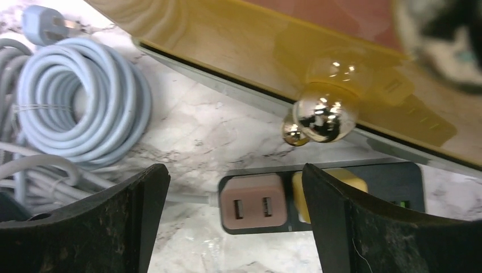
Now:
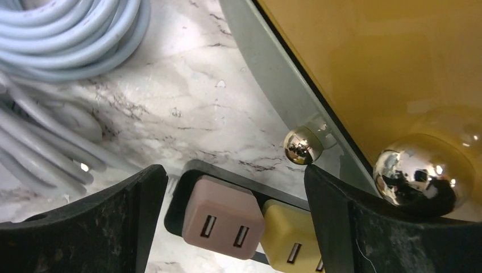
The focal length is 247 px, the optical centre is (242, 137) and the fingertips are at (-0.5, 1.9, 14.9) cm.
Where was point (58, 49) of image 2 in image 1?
[101, 139]
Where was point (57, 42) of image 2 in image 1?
[98, 135]
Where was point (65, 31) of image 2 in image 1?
[100, 125]
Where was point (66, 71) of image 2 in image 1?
[114, 151]
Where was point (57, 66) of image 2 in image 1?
[106, 150]
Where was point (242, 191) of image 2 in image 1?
[265, 175]
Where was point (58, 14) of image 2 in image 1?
[91, 117]
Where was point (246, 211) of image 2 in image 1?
[262, 185]
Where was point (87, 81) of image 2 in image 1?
[132, 152]
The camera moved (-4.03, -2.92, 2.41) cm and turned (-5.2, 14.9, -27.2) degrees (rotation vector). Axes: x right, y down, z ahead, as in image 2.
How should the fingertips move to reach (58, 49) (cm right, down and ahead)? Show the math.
Same point in image 1: (101, 139)
Lens distortion: small
With the camera's turn undone = (101, 139) rotated by (5.2, -14.9, 27.2) degrees = (23, 18)
Disparity in x = 23 - 58 = -35 px
Pixels from centre = 23 - 242 = -219 px
Depth = (focal length * move right - pixels from centre * move ahead) / disparity = (247 * (-4.03) - (-219) * 2.41) / (-35) = (-995.41 - (-527.79)) / (-35) = -467.62 / (-35) = 13.4 cm
Right of the camera = (x - centre x) * depth / focal length = (58 - 242) * 13.4 / 247 = -10.0 cm
Down from the camera = (y - centre y) * depth / focal length = (49 - 137) * 13.4 / 247 = -4.8 cm
Offset = (right, down, depth) - fingertips = (-10.0, -4.8, 13.4) - (-0.5, 1.9, 14.9) = (-9.5, -6.7, -1.5) cm
Is that point where the fingertips would close? no
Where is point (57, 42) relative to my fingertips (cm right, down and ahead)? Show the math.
Same point in image 1: (98, 135)
Lens distortion: small
With the camera's turn undone = (98, 135) rotated by (5.2, -14.9, 27.2) degrees = (21, 11)
Disparity in x = 21 - 57 = -36 px
Pixels from centre = 21 - 242 = -221 px
Depth = (focal length * move right - pixels from centre * move ahead) / disparity = (247 * (-4.03) - (-221) * 2.41) / (-36) = (-995.41 - (-532.61)) / (-36) = -462.8 / (-36) = 12.9 cm
Right of the camera = (x - centre x) * depth / focal length = (57 - 242) * 12.9 / 247 = -9.7 cm
Down from the camera = (y - centre y) * depth / focal length = (42 - 137) * 12.9 / 247 = -5.0 cm
Offset = (right, down, depth) - fingertips = (-9.7, -5.0, 12.9) - (-0.5, 1.9, 14.9) = (-9.2, -6.9, -2.0) cm
Is that point where the fingertips would close? no
